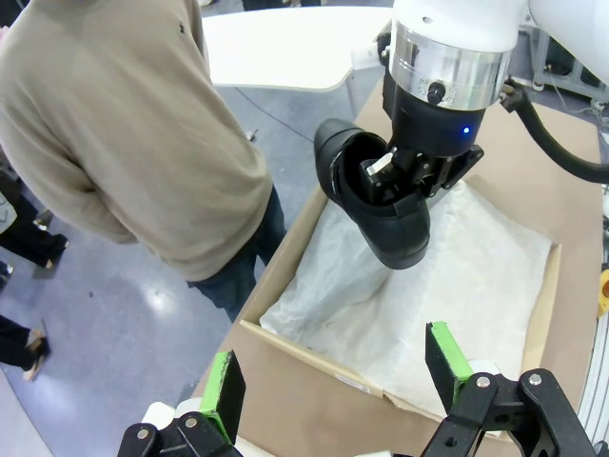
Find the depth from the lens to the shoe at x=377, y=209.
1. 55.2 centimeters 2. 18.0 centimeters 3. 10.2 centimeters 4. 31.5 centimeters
4.
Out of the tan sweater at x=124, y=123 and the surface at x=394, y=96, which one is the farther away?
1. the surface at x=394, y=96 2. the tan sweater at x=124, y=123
2.
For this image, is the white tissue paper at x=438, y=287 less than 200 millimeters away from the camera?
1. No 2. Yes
1.
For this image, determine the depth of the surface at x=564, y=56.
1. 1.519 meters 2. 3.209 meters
1.
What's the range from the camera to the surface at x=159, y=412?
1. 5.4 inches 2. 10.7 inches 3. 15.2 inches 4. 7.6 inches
3.
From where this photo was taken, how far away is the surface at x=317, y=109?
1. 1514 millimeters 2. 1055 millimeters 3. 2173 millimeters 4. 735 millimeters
3.
